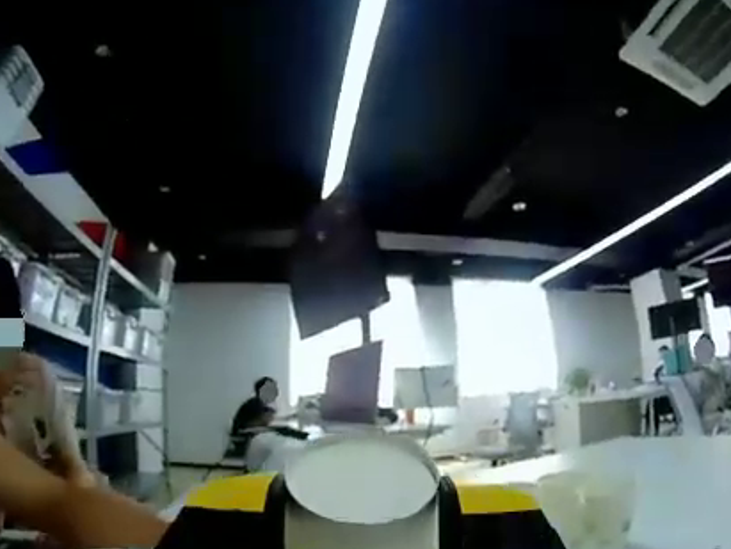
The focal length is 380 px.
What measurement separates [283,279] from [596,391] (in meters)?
4.283

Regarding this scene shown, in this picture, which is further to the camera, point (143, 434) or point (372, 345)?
point (143, 434)

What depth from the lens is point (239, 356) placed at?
4.574 metres

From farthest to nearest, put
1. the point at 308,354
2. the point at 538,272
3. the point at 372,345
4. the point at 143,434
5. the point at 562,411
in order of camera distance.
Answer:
1. the point at 538,272
2. the point at 308,354
3. the point at 562,411
4. the point at 143,434
5. the point at 372,345

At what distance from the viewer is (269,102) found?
7.751 feet

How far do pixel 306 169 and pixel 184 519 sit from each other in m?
3.234

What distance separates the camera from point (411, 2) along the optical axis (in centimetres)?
169.0

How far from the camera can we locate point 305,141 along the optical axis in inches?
109.66

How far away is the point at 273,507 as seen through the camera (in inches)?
3.34

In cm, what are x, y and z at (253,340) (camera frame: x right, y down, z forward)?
(-145.0, 83.9, 469.5)

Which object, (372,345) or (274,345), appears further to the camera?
(274,345)

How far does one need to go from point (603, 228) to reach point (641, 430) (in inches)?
100.79

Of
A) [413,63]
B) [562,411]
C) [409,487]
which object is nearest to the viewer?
[409,487]

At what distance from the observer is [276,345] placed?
471.9cm

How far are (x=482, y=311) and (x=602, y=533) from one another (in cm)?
530.6

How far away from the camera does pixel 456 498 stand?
8.5 centimetres

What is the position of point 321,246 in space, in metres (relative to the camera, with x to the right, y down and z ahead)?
(-0.131, -0.085, 1.115)

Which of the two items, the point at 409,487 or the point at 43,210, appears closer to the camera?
the point at 409,487

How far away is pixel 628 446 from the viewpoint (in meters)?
0.755

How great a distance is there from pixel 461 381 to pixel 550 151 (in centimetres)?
319.1

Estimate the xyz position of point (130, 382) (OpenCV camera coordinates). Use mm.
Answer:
(-2221, 984, 2964)

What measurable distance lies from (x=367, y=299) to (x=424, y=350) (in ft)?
13.891

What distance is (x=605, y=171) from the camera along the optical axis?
3.076 metres
